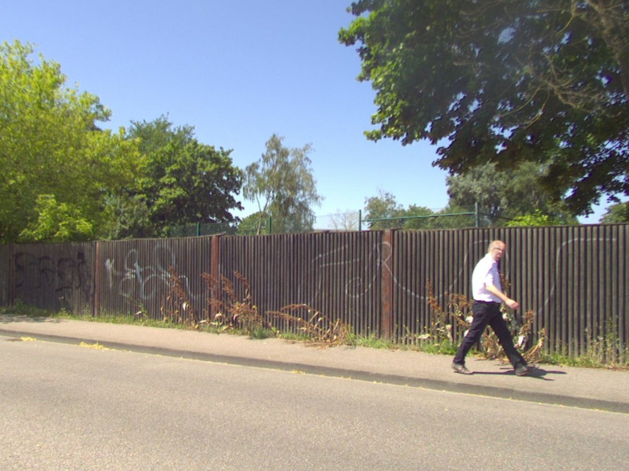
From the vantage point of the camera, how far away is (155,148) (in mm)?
64684

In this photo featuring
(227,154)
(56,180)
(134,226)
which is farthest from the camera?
(227,154)

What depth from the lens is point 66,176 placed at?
1924cm

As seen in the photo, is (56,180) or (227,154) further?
(227,154)

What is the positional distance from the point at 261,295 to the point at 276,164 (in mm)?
68806

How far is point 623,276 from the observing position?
8.76 meters

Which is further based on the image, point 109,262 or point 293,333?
point 109,262

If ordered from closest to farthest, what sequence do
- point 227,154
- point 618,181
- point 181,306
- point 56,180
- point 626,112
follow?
point 181,306 < point 56,180 < point 626,112 < point 618,181 < point 227,154

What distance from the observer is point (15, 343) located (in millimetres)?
10983

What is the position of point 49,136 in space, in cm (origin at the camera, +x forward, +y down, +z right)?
(1708, -313, -856)

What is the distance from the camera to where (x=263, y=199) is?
79124 mm

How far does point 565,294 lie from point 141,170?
16224 millimetres

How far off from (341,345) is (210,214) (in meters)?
54.7

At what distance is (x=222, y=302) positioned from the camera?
11816 millimetres

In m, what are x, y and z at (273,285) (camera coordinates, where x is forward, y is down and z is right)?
(11.51, 1.01, -0.86)

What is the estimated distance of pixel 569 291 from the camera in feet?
29.7

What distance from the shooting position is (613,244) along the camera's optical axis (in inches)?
347

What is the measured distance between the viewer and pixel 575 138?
1603cm

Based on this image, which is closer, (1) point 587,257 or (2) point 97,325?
(1) point 587,257

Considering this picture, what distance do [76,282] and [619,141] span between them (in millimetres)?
16812

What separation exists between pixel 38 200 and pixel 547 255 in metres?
15.0

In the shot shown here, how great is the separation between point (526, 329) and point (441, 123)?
8.73 metres

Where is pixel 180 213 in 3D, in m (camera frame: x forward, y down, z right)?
(70.56, -2.80, -17.38)
